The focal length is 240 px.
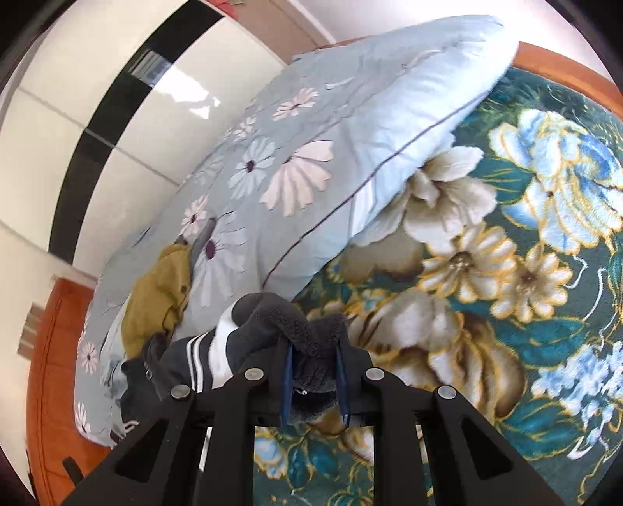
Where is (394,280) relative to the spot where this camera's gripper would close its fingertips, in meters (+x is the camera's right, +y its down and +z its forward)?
(0.084, -0.023, 0.103)

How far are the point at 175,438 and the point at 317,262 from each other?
0.247 metres

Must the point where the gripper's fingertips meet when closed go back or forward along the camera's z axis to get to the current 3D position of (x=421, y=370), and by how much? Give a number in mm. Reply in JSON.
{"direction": "forward", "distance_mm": 51}

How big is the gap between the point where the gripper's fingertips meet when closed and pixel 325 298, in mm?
151

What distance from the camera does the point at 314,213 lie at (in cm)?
26.8

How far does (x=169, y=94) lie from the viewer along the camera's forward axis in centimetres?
88.8

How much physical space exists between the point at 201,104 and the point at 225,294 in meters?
1.271

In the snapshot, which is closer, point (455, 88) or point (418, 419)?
point (418, 419)

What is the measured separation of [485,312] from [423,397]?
14.6cm

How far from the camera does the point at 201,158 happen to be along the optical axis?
4.068 feet

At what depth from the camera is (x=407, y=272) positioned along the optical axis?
0.226 m

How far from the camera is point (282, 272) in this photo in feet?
0.941

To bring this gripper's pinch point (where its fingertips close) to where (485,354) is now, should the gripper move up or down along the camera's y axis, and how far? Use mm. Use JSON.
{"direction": "down", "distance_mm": 36}

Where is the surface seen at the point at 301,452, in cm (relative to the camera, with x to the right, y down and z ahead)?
(-1.1, 21.5, 21.4)

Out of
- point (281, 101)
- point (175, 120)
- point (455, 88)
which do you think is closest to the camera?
point (455, 88)

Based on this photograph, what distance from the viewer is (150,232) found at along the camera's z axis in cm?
120.5

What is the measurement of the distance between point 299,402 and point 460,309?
0.511 feet

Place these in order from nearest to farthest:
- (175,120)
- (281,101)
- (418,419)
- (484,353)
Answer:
(418,419) < (484,353) < (281,101) < (175,120)

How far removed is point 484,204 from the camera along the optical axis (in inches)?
7.35

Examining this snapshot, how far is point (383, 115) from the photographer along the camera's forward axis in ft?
0.739

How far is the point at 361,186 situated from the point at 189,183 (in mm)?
1075

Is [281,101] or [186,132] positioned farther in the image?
[186,132]

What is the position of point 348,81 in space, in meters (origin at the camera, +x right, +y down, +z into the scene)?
(0.087, -0.423, 0.419)

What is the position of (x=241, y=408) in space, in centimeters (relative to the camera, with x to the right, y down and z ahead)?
(-2.1, 4.3, 6.1)

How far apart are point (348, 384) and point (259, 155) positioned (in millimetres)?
601

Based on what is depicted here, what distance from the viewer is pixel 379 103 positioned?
228 mm

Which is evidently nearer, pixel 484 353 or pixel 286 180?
pixel 484 353
